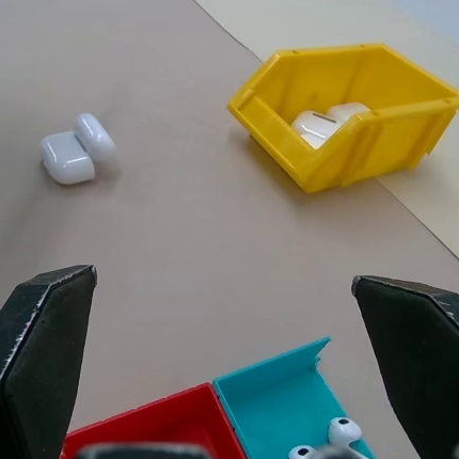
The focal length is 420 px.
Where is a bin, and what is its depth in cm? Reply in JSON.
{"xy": [352, 145], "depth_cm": 31.0}
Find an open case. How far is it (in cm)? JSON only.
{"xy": [79, 149], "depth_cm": 31.2}
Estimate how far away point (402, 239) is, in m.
0.324
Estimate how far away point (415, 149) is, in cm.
36.4
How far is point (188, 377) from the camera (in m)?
0.222
